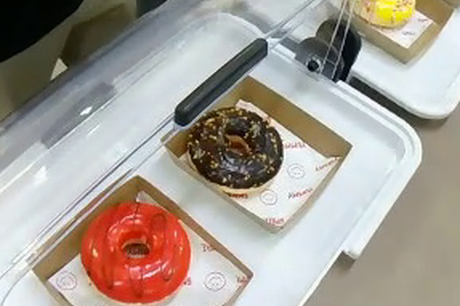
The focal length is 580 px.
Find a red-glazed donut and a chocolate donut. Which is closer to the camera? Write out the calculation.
Red-glazed donut: at (135, 249), depth: about 49.8 cm
Chocolate donut: at (234, 148), depth: about 59.0 cm
Depths: 49.8 < 59.0
Answer: red-glazed donut
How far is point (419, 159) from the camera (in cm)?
68.8
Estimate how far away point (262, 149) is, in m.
0.596
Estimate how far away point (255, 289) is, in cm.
52.9
